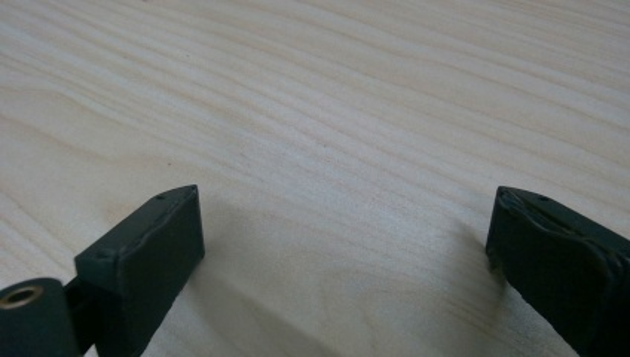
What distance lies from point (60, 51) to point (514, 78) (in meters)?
0.205

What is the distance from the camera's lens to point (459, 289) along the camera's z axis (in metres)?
0.099

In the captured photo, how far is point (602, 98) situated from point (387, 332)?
0.129 meters

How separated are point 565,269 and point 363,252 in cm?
5.3

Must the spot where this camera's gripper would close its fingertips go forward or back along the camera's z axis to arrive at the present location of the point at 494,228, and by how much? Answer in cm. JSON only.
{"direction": "back", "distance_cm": 2.6}

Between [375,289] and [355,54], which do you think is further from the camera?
[355,54]

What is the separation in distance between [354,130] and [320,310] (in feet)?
0.220

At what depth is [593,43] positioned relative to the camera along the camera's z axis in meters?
0.145

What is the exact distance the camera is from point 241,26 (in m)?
0.155

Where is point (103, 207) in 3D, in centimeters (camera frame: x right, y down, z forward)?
(-7.4, 1.0, 11.2)

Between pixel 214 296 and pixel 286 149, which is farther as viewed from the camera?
pixel 286 149

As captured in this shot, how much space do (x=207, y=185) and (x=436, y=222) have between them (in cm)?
8.1

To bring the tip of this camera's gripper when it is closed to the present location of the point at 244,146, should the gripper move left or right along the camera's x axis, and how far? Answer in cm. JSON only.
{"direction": "left", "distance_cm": 3.5}

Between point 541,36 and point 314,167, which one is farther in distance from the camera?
point 541,36

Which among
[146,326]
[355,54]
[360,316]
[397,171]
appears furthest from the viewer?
[355,54]

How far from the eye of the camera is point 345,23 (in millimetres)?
155

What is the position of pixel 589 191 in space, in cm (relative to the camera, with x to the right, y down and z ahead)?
(9.8, 0.4, 11.3)

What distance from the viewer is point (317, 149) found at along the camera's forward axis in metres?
0.123

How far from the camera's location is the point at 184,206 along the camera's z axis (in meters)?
0.078

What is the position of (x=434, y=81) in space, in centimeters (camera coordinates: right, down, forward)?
(5.2, -4.2, 13.7)

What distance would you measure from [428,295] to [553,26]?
0.144 metres

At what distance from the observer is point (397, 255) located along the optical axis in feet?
0.342

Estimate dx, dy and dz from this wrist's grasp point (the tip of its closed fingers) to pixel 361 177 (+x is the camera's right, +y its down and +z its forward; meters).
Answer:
(0.008, -0.009, 0.005)

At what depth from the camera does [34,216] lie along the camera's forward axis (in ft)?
0.364

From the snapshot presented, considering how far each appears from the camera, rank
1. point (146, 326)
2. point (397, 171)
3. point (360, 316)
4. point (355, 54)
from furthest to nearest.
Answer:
point (355, 54)
point (397, 171)
point (360, 316)
point (146, 326)

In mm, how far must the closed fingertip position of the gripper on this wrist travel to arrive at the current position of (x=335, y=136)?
28

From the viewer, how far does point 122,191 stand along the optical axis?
0.115m
